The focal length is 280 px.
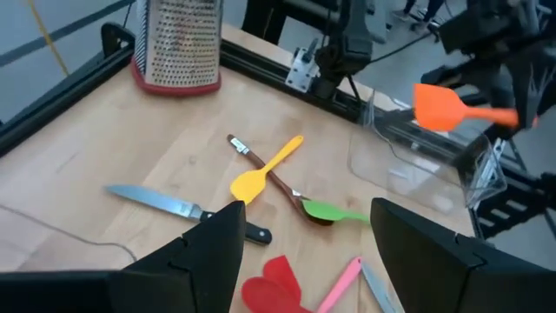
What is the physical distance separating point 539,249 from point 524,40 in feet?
7.520

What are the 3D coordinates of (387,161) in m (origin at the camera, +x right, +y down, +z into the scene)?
(0.219, 0.004, 0.572)

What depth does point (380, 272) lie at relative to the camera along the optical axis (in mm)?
408

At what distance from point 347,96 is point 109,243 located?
0.539 meters

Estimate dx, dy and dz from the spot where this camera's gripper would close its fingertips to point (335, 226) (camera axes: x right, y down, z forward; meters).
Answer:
(0.075, 0.084, 0.325)

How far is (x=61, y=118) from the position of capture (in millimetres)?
402

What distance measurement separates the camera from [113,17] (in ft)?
6.778

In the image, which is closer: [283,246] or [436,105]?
[436,105]

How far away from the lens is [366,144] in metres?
0.584

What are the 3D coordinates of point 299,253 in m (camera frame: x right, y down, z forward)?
(0.026, 0.129, 0.387)

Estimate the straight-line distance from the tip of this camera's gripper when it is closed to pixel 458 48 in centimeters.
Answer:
29.6

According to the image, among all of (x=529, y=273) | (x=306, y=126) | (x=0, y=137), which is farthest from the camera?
(x=306, y=126)

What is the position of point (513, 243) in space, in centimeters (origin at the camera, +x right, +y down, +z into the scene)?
(153.8, 55.6, 183.3)

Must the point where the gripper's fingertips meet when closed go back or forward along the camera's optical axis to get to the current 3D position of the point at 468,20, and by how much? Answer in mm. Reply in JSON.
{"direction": "forward", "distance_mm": 175}

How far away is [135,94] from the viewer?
476 mm

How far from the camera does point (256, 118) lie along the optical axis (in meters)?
0.534

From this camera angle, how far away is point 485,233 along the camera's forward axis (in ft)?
2.401

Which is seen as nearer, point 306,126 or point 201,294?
point 201,294

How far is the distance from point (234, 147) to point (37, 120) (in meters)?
0.269

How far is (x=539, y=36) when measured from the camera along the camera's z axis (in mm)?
279

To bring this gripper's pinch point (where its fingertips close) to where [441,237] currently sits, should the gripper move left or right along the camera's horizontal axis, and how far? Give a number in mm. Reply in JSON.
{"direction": "right", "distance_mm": 31}

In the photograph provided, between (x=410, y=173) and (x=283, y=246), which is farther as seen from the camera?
(x=410, y=173)

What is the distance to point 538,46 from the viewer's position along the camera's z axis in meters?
0.276

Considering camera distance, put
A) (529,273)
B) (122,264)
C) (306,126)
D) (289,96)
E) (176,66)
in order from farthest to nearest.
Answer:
(289,96)
(306,126)
(176,66)
(122,264)
(529,273)

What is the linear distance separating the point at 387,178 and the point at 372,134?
0.118m

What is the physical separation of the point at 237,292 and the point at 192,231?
0.289 metres

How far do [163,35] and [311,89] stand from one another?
1.025 feet
